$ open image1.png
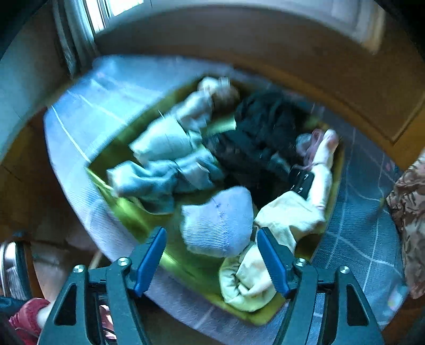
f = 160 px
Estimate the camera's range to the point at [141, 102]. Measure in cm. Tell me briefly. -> About 29.2 cm.
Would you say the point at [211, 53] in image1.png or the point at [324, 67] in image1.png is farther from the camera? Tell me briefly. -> The point at [211, 53] in image1.png is further.
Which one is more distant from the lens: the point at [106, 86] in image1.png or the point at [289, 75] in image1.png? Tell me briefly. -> The point at [106, 86] in image1.png is further away.
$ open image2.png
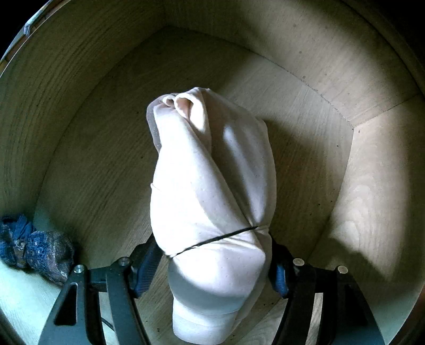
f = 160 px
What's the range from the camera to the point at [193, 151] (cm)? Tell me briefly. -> The point at [193, 151] sits about 8.2 cm away.
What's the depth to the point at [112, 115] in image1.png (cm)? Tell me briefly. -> Around 27.6 cm.
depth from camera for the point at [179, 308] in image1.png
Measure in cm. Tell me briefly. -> Close to 13.7 cm.
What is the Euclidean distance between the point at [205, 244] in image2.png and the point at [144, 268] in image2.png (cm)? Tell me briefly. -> Straight line: 3.6 cm.
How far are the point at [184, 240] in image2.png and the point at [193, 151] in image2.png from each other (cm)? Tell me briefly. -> It's about 4.7 cm.
